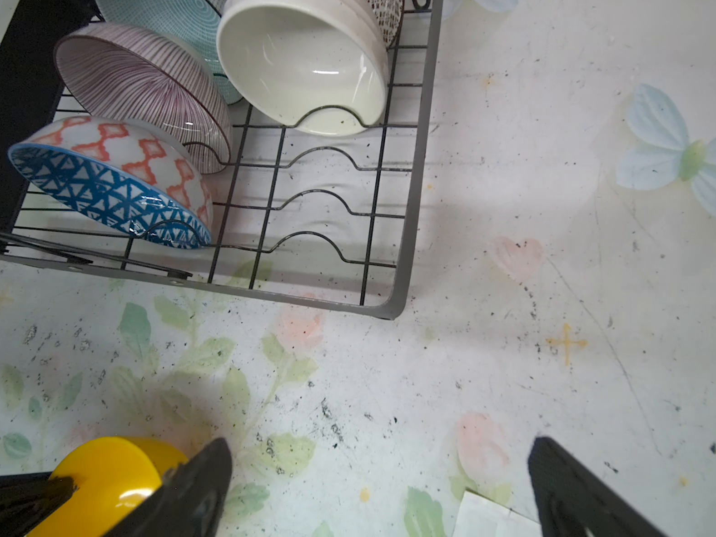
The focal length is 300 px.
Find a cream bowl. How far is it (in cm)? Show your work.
Location: (300, 45)
Endpoints: (221, 63), (387, 63)
Apparent span = 387 - 221 = 166 px
True span ~ 11.3 cm
Depth = focal length * true span / apparent span = 300 * 11.3 / 166 = 20.4 cm
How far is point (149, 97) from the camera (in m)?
0.266
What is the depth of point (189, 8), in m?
0.266
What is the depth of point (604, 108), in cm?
23.8
